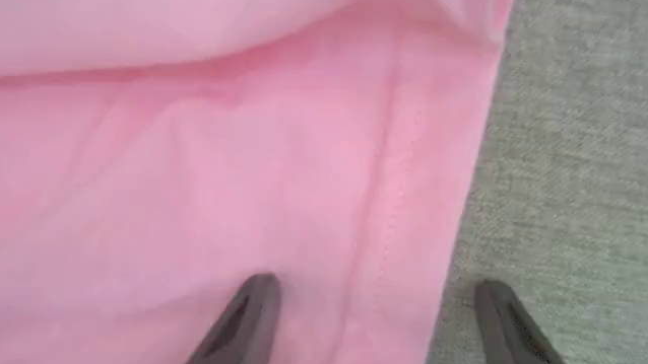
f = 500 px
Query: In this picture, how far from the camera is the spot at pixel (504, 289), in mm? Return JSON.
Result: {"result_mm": 91}
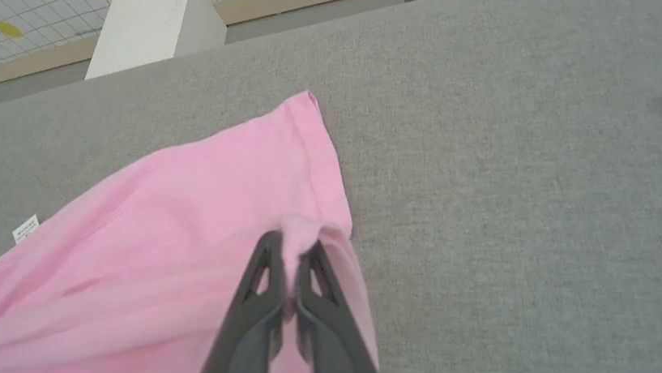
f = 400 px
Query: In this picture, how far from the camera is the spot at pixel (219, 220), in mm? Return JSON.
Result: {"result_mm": 262}
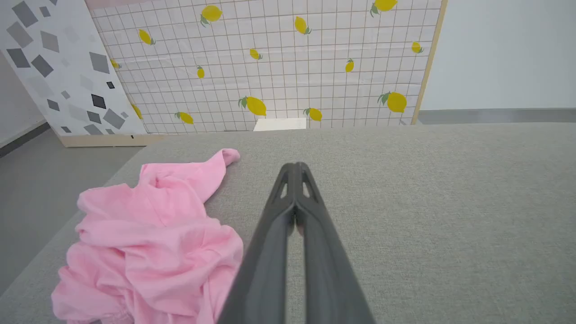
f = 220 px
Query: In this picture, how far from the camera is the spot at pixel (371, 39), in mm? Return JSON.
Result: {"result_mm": 775}
